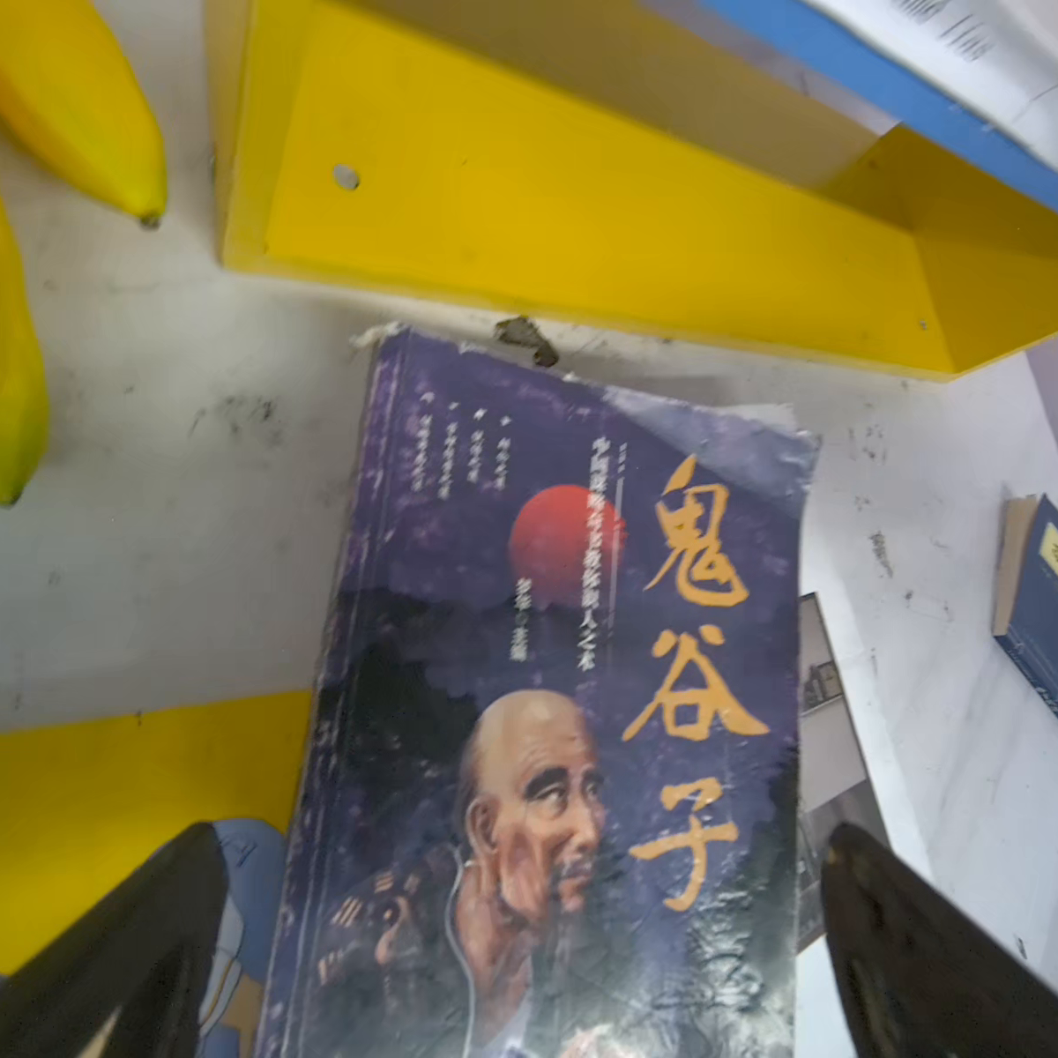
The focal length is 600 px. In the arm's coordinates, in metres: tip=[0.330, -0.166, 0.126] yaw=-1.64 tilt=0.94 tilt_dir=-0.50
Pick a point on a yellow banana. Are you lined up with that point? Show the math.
Yellow banana: at (37, 53)
Where the gripper would land if lowered straight down: (412, 824)
Offset right in the picture ~ -0.105 m
Offset up in the picture ~ 0.159 m
Picture right, in the arm's axes = (cos(yaw), sin(yaw)) = (cos(-1.64), sin(-1.64)) = (-0.069, -0.998)
Picture up, in the arm's axes = (-sin(yaw), cos(yaw)) = (0.998, -0.069)
Move = offset right * picture right + offset up * picture up = -0.105 * (-0.069, -0.998) + 0.159 * (0.998, -0.069) = (0.166, 0.094) m
New position = tip + move = (0.330, -0.166) + (0.166, 0.094) = (0.496, -0.072) m
Length of the move = sqrt(0.166**2 + 0.094**2) = 0.191 m
Lined up (within 0.02 m)? 0.191 >= 0.02, so no
